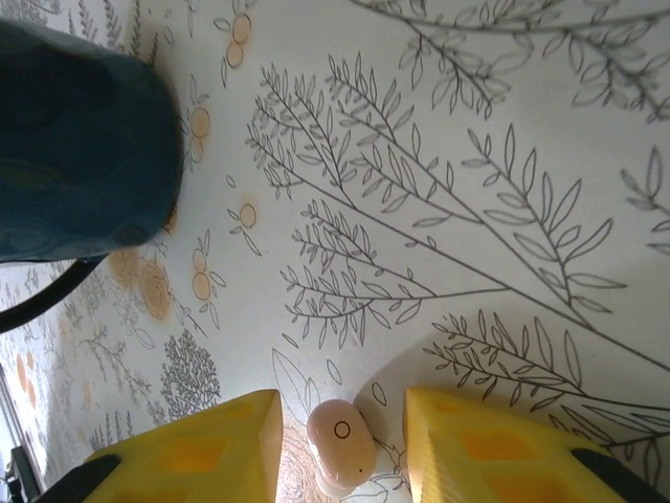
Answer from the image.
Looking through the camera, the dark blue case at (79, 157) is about 0.131 metres away.
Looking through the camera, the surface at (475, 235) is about 0.084 metres away.
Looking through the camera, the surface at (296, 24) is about 0.112 metres away.
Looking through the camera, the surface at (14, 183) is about 0.120 metres away.
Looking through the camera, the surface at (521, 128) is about 0.076 metres away.
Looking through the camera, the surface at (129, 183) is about 0.146 metres away.
